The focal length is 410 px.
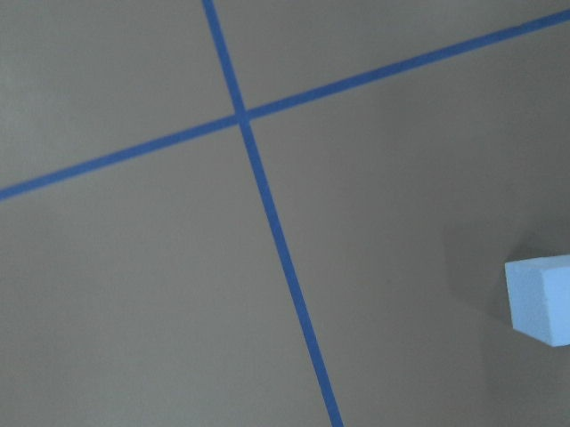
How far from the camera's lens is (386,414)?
37.7cm

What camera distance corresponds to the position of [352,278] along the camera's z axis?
1.242 feet

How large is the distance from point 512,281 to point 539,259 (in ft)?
0.095

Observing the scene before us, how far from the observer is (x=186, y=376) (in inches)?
14.92

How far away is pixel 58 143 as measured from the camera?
0.382 m

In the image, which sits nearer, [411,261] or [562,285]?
[562,285]

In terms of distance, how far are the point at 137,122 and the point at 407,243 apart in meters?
0.272

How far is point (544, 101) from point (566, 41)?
0.061 meters

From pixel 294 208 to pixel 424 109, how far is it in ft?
0.492

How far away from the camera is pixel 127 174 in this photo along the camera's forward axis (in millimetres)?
381

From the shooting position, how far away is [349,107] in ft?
1.248

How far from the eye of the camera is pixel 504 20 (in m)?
0.380

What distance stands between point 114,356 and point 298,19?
354 mm

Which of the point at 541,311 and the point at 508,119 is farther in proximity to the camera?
the point at 508,119

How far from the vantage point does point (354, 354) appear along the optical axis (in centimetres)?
37.8

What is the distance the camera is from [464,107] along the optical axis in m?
0.380

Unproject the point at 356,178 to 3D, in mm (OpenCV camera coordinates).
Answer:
(66, -34, 380)

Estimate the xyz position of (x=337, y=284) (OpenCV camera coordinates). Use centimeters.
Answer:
(4.9, 6.3, 37.9)

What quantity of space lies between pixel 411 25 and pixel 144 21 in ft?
0.810

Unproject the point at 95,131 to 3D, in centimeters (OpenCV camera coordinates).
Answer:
(-17.5, -7.8, 38.2)
